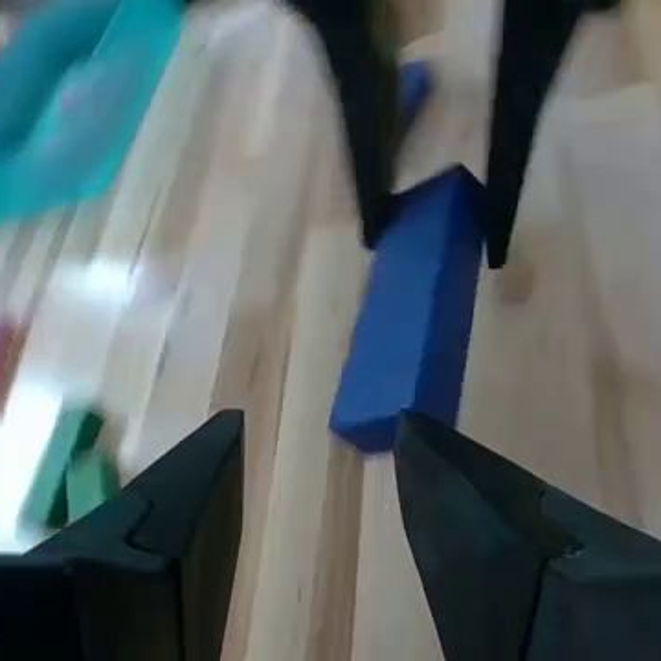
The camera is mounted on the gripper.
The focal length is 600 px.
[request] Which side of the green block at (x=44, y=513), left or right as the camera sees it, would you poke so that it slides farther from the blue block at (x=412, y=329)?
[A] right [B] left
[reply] A
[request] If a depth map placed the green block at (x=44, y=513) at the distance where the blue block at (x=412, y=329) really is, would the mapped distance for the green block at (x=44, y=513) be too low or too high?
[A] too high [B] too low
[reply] B
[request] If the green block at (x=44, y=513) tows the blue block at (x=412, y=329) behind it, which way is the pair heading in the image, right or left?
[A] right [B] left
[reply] B
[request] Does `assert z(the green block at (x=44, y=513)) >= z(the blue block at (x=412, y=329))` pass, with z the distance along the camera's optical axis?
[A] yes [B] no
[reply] A
